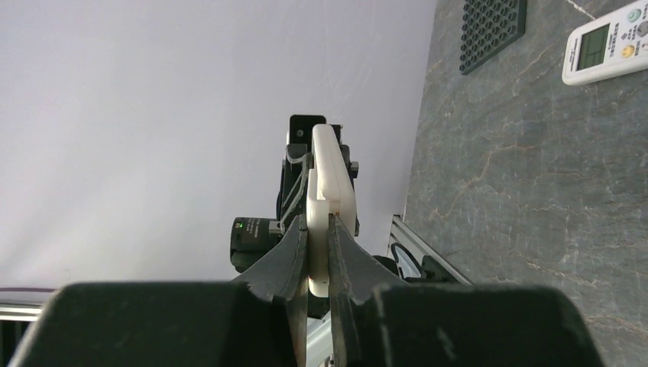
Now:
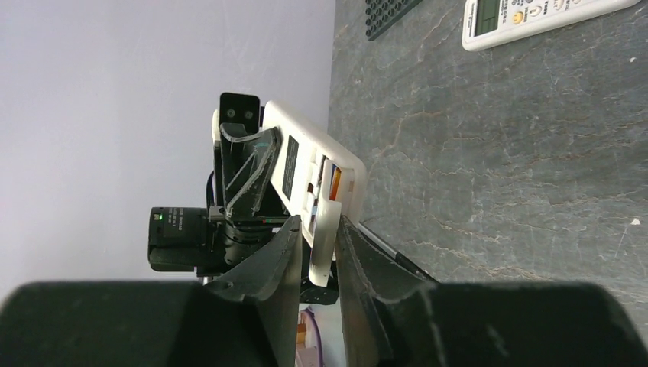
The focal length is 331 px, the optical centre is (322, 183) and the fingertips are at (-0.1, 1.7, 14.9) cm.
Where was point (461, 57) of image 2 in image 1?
[561, 92]
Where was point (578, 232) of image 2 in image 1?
out of view
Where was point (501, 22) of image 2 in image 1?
[608, 56]
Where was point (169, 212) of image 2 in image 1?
[248, 222]
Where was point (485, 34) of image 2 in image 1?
[589, 68]
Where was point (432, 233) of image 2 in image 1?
[517, 271]
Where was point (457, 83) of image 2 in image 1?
[554, 118]
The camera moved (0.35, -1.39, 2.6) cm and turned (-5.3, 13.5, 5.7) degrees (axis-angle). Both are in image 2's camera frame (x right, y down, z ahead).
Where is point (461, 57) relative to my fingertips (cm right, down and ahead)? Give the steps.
In image 1: (561, 92)
Lens distortion: small
With the camera's turn undone = (561, 92) rotated by (5.3, -13.5, -5.7) degrees = (453, 54)
Shift in x = 453 - 461 = -8 px, too small to triangulate
Depth by eye ≈ 32.6 cm
Right of the camera ≈ 13.9 cm
Down from the camera ≈ -12.5 cm
Offset = (right, down, depth) - fingertips = (13.9, -12.5, 32.6) - (-0.1, 1.7, 14.9) = (14.0, -14.2, 17.7) cm
Between the fingers? no
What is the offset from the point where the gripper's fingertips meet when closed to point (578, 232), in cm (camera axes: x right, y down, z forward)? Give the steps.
In image 1: out of view, so can't triangulate
Depth by eye ≈ 22.4 cm
Right of the camera ≈ 17.6 cm
Down from the camera ≈ 3.3 cm
Offset = (right, down, depth) - fingertips = (17.6, 3.3, 22.4) - (-0.1, 1.7, 14.9) = (17.7, 1.6, 7.5) cm
Between the fingers? no
